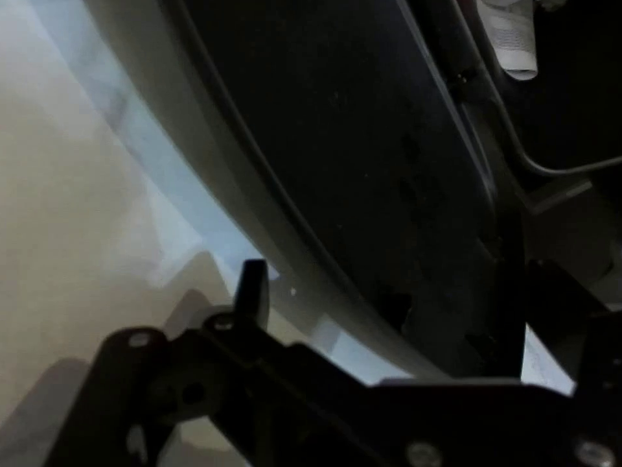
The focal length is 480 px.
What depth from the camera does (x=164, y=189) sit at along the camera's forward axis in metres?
0.19

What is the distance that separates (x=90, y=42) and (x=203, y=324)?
5.05 inches

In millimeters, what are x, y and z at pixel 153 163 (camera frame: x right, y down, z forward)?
(-62, -27, 187)

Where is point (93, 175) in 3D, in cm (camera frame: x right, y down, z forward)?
(-7.7, -2.0, 16.8)

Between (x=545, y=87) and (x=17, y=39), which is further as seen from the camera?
(x=545, y=87)

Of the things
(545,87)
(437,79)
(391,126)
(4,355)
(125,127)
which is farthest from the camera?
(545,87)

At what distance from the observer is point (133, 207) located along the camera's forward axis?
17.6cm

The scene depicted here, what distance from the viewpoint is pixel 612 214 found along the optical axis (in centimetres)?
48.6

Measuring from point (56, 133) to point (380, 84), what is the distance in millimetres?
248

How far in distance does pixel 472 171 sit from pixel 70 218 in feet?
1.22

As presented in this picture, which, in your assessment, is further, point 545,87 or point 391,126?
point 545,87

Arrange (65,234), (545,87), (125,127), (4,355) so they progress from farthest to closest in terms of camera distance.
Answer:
(545,87) → (125,127) → (65,234) → (4,355)

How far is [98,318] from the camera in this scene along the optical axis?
155 mm

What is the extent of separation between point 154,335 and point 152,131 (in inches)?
4.25

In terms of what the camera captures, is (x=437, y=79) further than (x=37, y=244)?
Yes

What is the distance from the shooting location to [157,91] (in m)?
0.20

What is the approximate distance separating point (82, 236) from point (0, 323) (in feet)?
0.12

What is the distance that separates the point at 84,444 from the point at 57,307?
8.2 cm

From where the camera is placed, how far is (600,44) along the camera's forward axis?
60.3 cm

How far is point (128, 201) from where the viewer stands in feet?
0.57

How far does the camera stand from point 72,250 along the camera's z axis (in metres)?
0.16

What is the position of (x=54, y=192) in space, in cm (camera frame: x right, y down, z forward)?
(-8.4, -1.3, 15.6)

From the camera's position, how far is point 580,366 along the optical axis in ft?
0.31
